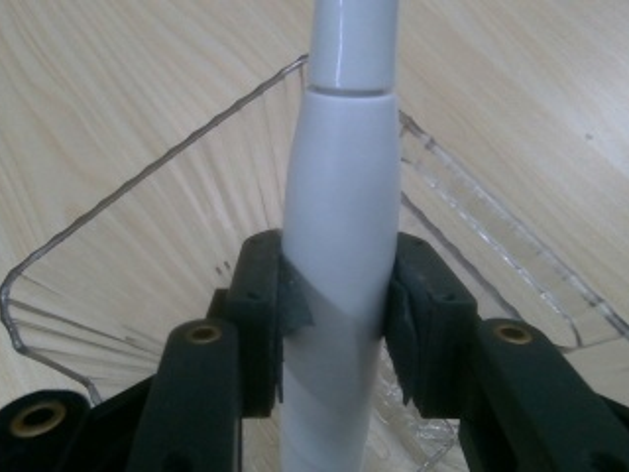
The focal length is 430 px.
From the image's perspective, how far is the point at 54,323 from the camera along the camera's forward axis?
0.605 ft

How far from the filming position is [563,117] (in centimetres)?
23.9

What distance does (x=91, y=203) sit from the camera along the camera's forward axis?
208 mm

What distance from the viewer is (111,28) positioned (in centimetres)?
25.4

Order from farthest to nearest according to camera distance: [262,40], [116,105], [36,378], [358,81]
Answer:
[262,40] → [116,105] → [36,378] → [358,81]

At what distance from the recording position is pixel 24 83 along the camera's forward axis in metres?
0.24

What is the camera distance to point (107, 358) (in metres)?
0.18

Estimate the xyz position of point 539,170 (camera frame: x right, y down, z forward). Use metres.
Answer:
(0.116, -0.034, 0.226)

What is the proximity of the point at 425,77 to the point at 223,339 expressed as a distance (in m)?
0.22

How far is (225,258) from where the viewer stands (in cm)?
20.0

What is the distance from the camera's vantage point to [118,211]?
206mm

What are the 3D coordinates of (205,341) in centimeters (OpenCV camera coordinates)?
(-1.7, 1.7, 6.7)

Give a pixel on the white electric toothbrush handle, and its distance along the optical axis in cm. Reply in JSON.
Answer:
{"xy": [341, 227], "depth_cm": 8.5}

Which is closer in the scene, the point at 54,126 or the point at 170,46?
the point at 54,126

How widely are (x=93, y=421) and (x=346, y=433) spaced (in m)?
0.06

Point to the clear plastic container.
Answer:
(120, 256)

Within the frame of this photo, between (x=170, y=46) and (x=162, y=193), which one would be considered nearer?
(x=162, y=193)

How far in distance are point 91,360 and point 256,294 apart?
142 millimetres

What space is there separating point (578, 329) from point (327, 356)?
153 mm
